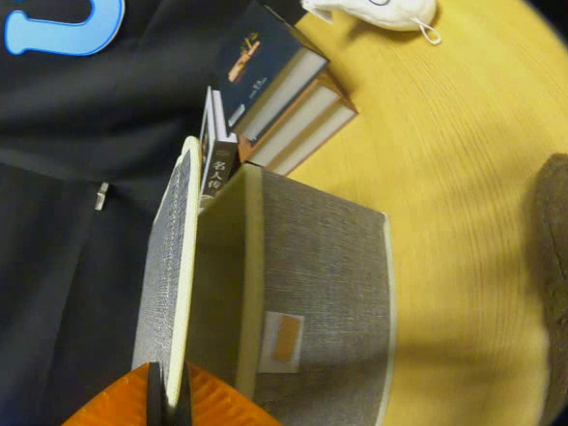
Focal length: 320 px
Of point (372, 145) and the storage box at (317, 300), the shallower in depth is the storage box at (317, 300).
From where the picture was taken, point (136, 34) is about 555 mm away.
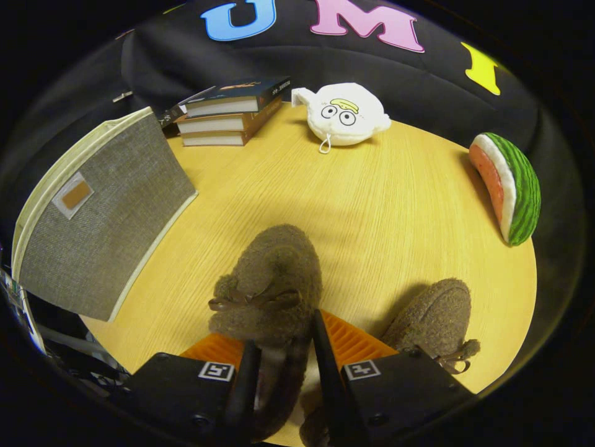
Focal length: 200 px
Of point (336, 319) and the white plush toy at (346, 115), the shallower in depth is point (336, 319).
From where the picture was taken, point (217, 231) is about 244 mm away.
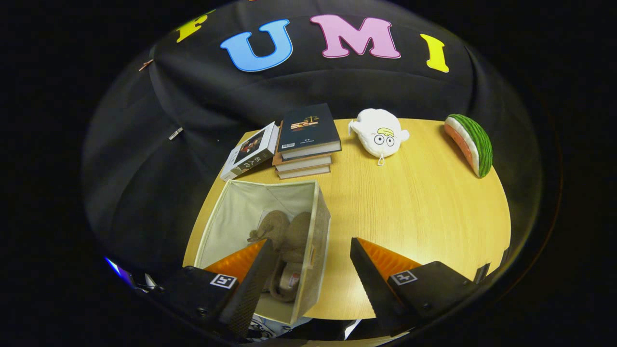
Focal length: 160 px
Of point (314, 62) and the storage box at (315, 227), the shallower in depth is the storage box at (315, 227).
From where the picture was taken, point (328, 190) is about 430 mm away.
